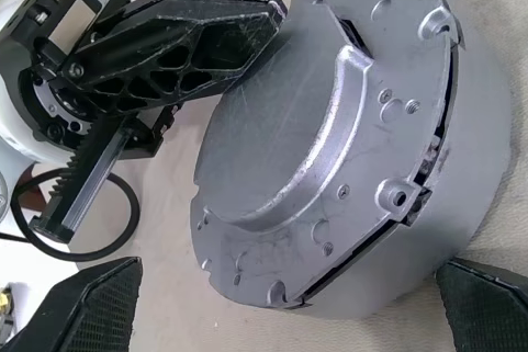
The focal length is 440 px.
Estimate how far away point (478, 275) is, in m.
0.080
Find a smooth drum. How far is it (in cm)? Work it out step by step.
Location: (355, 157)
Opposite edges: (249, 304), (457, 14)
Size in pixels = √((457 - 249)² + (304 - 14)²) = 357 px
True size ≈ 7.7 cm
Distance = focal length × true size / size in pixels = 440 × 7.7 / 357 = 9.5 cm
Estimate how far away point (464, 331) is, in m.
0.083
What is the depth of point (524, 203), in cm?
9.3
